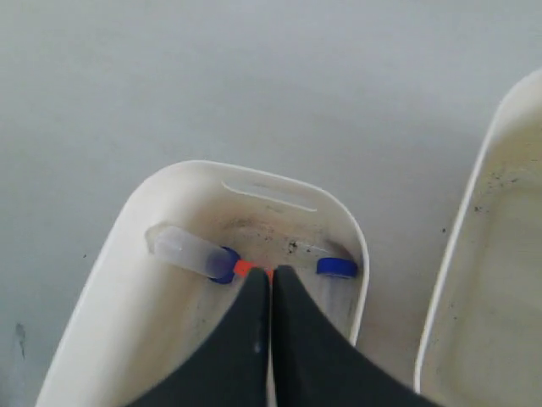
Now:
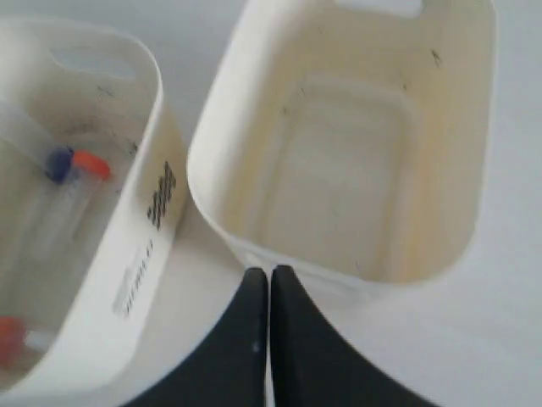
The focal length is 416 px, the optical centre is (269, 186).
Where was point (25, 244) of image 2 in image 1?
hidden
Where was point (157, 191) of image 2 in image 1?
hidden
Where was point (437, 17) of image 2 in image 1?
out of view
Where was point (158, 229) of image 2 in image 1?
hidden
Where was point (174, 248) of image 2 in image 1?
hidden
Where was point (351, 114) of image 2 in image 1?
out of view
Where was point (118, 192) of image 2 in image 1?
hidden
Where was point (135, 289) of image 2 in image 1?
out of view
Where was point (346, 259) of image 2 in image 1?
out of view
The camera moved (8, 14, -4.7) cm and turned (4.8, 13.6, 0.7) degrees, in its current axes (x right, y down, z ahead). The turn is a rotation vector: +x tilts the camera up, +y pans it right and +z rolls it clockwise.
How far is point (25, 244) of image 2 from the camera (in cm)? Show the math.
In image 1: hidden, so can't triangulate
Depth ≈ 39.4 cm
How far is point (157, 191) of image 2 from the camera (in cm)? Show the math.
In image 1: hidden, so can't triangulate
Depth ≈ 32.5 cm
